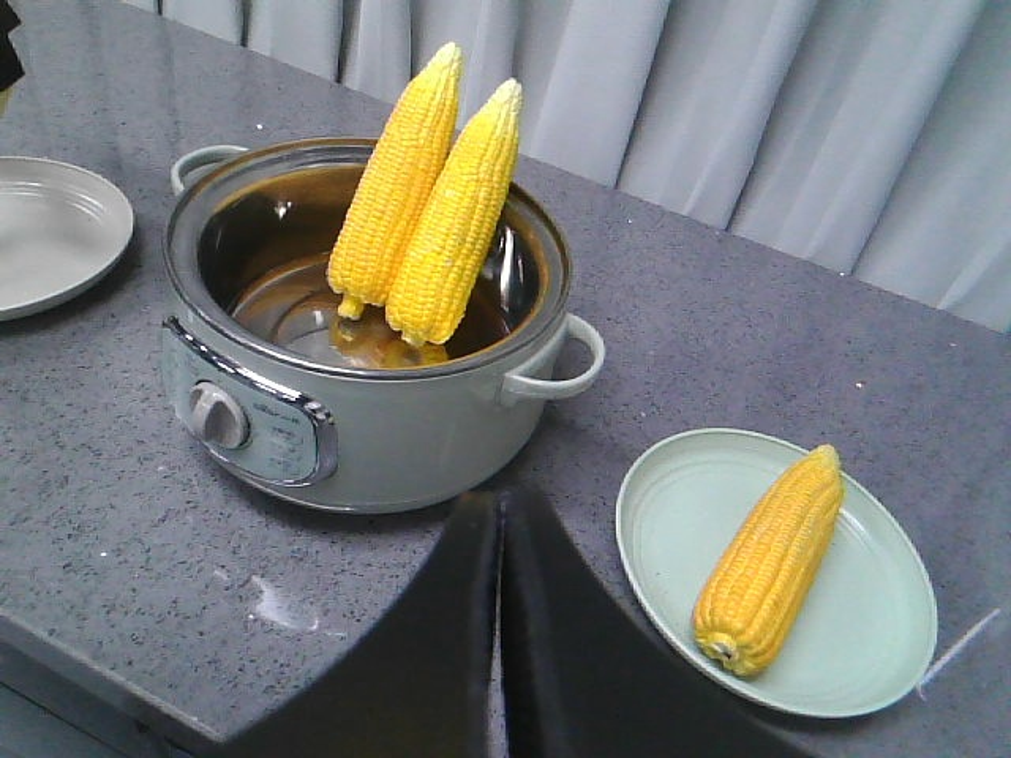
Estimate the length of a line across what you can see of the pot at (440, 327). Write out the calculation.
True size ≈ 23.6 cm
Edges: (164, 321), (595, 331)
Size in the image = √((595 - 164)² + (331 - 321)²) = 431 px
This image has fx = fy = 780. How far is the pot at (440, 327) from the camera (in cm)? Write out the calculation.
Distance from the camera = focal length × true size / size in the image = 780 × 23.6 / 431 = 42.7 cm
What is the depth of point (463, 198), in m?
0.491
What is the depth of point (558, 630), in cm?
7.9
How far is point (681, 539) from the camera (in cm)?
50.3
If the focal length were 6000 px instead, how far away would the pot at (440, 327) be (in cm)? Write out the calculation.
Distance from the camera = focal length × true size / size in the image = 6000 × 23.6 / 431 = 328.5 cm
